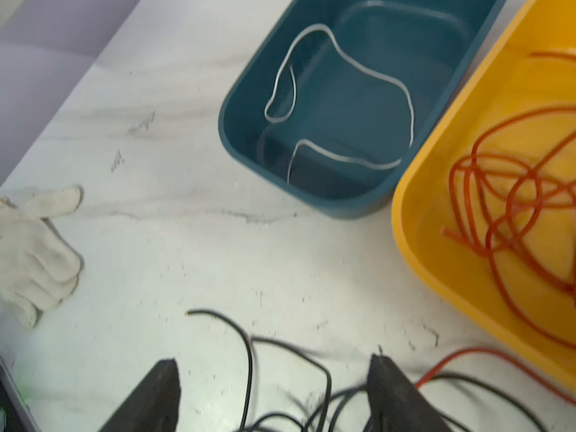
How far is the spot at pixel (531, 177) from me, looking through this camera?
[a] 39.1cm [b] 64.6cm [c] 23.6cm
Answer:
[c] 23.6cm
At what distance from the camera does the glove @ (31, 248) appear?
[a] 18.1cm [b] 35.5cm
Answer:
[b] 35.5cm
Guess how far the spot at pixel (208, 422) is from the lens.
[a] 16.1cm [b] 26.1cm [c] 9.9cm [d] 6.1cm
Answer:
[b] 26.1cm
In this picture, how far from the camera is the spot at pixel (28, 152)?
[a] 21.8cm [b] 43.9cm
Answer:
[b] 43.9cm
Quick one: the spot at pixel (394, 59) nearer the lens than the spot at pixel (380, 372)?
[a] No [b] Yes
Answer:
[a] No
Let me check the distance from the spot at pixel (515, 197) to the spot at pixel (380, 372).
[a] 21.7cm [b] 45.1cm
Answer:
[a] 21.7cm
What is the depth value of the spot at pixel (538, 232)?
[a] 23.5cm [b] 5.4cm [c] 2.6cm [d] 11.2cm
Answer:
[a] 23.5cm
